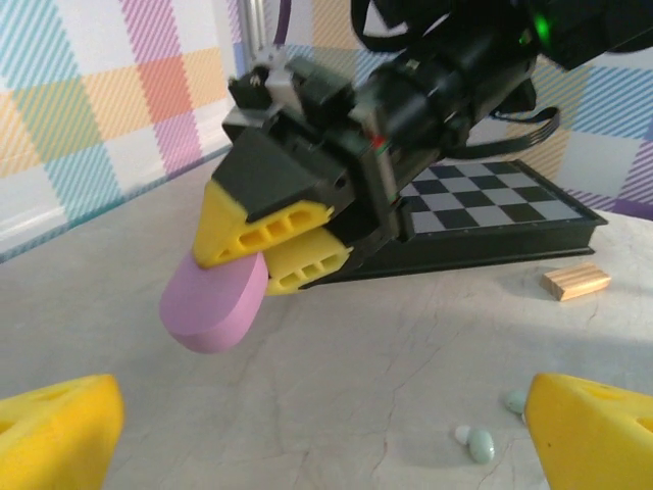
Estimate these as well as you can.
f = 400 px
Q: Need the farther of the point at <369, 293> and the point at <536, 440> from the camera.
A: The point at <369, 293>
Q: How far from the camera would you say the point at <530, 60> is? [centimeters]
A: 20.7 cm
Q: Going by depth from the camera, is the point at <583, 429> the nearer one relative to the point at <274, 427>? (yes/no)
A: Yes
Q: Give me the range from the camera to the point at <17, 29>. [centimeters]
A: 44.6 cm
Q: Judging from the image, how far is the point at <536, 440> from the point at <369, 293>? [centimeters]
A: 31.5 cm
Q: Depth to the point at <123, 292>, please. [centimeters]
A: 41.3 cm
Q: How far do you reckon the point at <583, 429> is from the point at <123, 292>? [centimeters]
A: 42.4 cm
